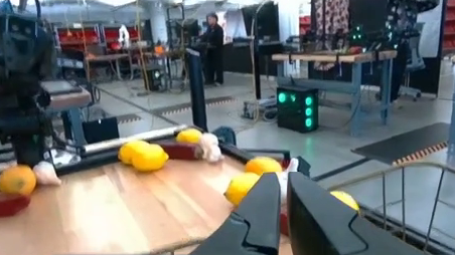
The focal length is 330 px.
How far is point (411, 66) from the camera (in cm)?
426.8
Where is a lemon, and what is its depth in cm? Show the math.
Position in the image: (149, 160)
Edge pixels: (132, 158), (168, 158)
Size in the image = 168 - 132 = 36 px
True size ≈ 7.2 cm
Depth = focal length · true size / size in the image = 330 · 7.2 / 36 = 66.0 cm
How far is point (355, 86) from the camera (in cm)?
337.2
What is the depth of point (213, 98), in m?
5.212
